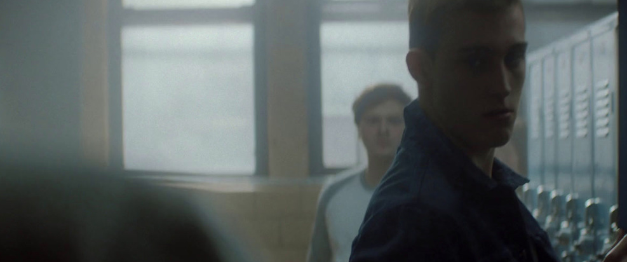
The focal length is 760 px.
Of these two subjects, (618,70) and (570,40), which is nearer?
(618,70)

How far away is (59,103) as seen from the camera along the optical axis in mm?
4075

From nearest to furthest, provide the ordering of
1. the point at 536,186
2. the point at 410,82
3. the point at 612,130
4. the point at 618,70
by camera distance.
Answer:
the point at 618,70, the point at 612,130, the point at 536,186, the point at 410,82

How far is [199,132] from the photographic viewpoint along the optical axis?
4.16m

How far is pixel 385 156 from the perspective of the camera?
2.20 metres

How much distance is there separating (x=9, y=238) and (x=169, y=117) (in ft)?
13.1

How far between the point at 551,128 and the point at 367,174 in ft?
1.96

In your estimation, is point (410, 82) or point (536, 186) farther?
point (410, 82)

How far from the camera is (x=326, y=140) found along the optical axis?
13.1 feet

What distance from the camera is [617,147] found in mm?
1202

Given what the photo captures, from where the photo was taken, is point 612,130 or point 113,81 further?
point 113,81

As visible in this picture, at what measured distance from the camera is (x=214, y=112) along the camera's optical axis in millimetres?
4119

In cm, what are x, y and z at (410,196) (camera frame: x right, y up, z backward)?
(11, -8, -87)

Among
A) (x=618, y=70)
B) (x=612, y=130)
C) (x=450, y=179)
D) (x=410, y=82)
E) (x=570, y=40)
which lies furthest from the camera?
(x=410, y=82)

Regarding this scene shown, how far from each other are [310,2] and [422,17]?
116 inches

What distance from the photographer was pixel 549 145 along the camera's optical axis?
2352 millimetres

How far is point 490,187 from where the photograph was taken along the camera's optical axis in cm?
94

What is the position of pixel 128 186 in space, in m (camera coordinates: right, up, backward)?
(-0.07, -0.02, -0.28)

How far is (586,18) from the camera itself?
12.9 ft

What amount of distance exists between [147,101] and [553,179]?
254 centimetres

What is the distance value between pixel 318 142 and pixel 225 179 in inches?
21.3

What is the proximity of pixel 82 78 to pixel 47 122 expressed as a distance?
289 millimetres

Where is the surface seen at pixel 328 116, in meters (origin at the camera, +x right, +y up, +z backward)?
(0.08, 0.07, -3.98)
